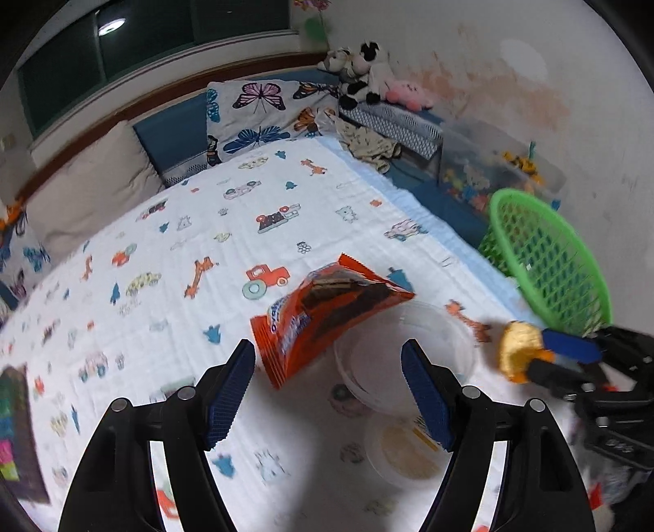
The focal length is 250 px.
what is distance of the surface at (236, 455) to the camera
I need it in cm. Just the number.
13.5
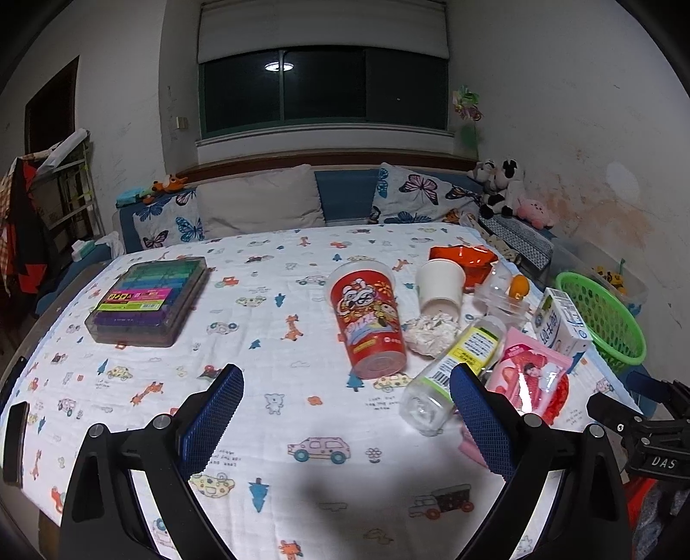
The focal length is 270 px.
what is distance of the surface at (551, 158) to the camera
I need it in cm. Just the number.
92.3
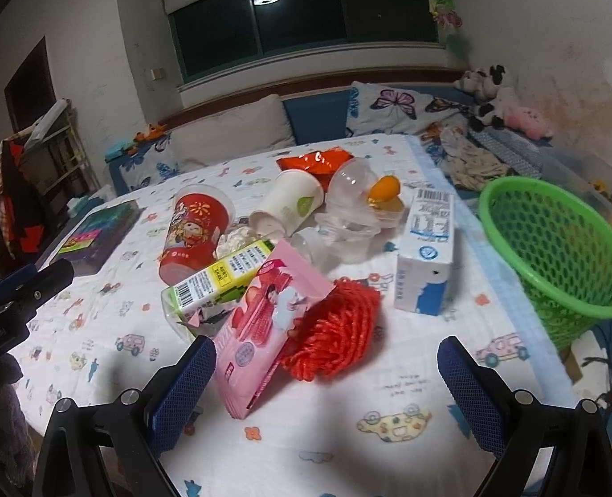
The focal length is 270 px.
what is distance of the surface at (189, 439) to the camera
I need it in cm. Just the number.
16.5
